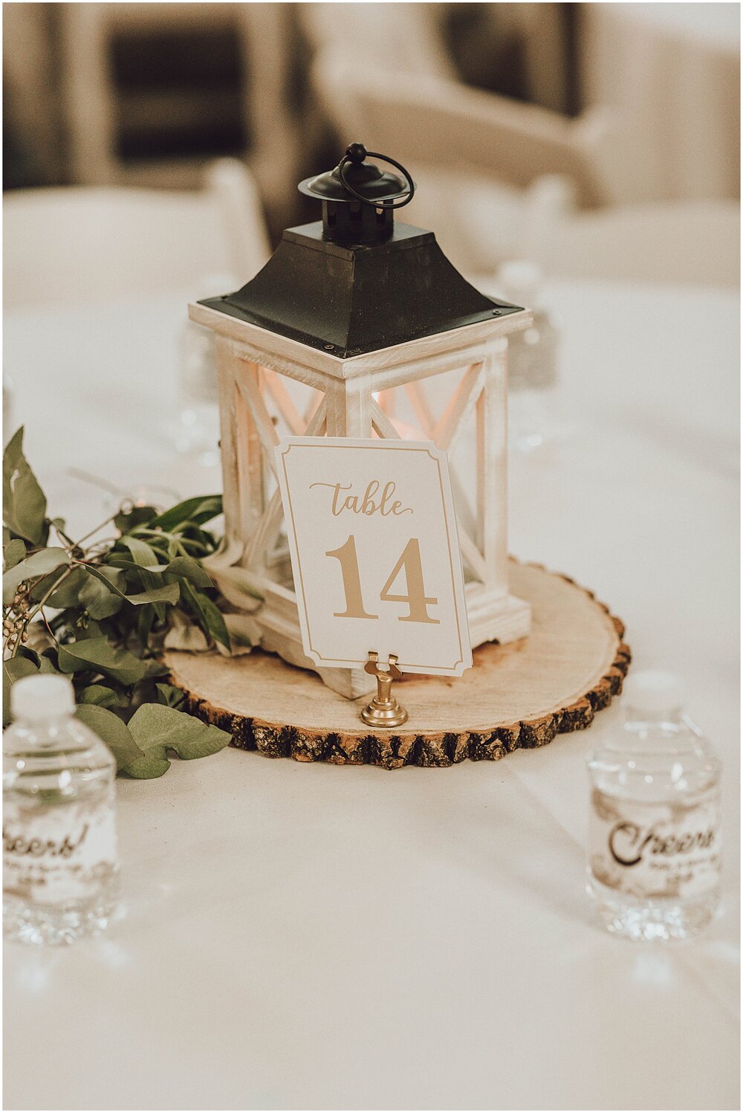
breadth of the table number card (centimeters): 8.5
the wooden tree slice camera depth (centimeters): 109.3
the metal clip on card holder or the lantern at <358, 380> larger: lantern
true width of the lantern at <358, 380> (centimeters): 15.4
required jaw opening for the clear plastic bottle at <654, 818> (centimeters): 5.8
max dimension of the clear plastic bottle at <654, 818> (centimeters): 12.0
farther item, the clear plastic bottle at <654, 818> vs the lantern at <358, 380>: lantern
